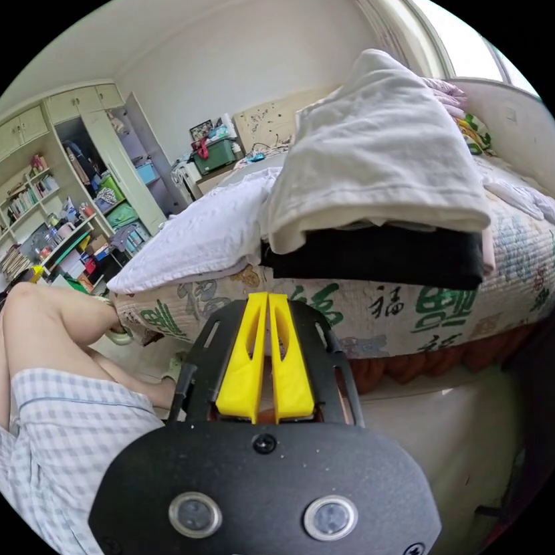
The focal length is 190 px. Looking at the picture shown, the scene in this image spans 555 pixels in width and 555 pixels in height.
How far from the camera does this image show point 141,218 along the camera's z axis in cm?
222.0

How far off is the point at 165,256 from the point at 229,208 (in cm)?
19.8

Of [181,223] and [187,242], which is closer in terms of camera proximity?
[187,242]

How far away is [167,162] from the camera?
7.833 feet

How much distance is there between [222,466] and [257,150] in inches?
94.22

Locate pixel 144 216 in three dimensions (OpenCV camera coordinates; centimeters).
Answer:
(-188.6, -92.7, 226.9)

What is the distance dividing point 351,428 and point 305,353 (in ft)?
0.121

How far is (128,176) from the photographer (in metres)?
1.971

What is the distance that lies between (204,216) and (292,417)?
54.9 centimetres

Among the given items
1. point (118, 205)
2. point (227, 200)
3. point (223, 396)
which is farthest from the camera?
point (118, 205)

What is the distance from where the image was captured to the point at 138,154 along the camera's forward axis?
86.62 inches

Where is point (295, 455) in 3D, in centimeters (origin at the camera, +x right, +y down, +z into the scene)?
(0.6, 4.7, 3.6)

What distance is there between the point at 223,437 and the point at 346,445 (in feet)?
0.117

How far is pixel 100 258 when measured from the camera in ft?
5.597

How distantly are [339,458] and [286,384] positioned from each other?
33 millimetres

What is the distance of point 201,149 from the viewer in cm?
197.3

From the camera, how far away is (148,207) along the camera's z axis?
232.6cm

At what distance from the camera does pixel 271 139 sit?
6.636ft

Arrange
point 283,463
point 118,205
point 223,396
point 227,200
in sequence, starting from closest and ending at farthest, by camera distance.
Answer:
1. point 283,463
2. point 223,396
3. point 227,200
4. point 118,205

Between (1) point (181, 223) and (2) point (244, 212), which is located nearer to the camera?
(2) point (244, 212)

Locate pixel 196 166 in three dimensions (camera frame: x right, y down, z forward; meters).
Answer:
(-1.039, -1.486, 2.150)

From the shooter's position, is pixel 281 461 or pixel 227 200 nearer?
pixel 281 461

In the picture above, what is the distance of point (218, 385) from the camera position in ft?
0.198
